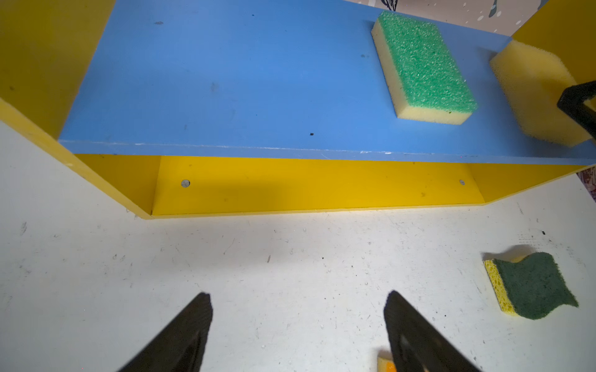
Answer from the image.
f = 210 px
### Which horizontal direction does the yellow sponge near 532,74 take toward the blue board near 228,78 in this image, right or left?
Left.

### quick one: does the green-topped sponge near 431,95 move right or left to get to the blue board near 228,78?
Left.

### Looking at the photo, should the gripper move up or down to increase its distance from the blue board near 228,78?
Down.

